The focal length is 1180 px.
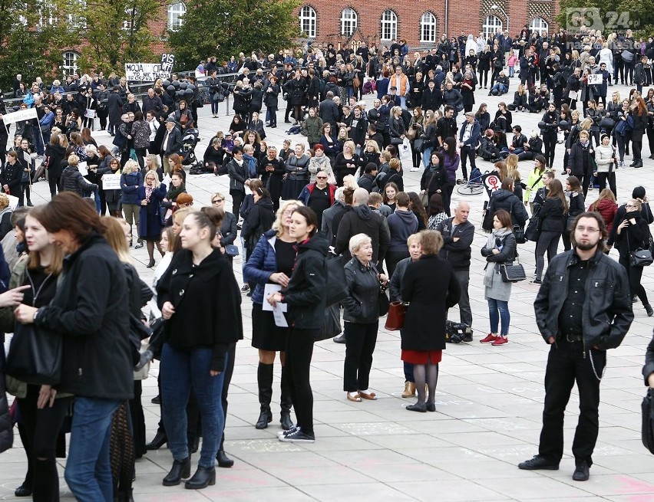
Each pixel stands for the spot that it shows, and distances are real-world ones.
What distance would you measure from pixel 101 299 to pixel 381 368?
6.72 meters

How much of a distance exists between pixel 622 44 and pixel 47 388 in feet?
129

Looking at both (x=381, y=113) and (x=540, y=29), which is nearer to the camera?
(x=381, y=113)

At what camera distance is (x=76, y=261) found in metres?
5.87

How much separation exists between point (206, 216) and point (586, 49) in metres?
34.8

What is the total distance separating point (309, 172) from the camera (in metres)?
21.6

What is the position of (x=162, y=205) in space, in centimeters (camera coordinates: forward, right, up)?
(1841, -258, 71)

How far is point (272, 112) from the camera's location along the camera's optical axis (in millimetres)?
33562

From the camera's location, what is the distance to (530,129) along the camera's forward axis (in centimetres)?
3303

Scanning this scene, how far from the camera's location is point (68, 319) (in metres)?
5.73

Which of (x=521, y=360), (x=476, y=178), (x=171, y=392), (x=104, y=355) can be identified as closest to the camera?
(x=104, y=355)

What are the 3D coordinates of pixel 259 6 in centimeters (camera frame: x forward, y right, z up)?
(5000, -289, 1042)

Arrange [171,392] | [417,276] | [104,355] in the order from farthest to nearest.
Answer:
[417,276] → [171,392] → [104,355]

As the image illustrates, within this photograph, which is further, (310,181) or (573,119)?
(573,119)

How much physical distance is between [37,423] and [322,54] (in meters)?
37.3

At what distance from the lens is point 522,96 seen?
36031 mm

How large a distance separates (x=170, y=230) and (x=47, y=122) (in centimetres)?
2393

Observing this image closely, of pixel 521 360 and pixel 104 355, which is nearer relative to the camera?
pixel 104 355

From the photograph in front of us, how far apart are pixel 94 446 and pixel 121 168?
2004 centimetres

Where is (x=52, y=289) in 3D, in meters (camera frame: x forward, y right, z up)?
(6.07, -1.42, -0.20)

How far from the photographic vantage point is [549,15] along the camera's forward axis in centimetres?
7244

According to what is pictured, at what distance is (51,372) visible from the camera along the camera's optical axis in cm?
583

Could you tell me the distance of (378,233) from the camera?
14242mm
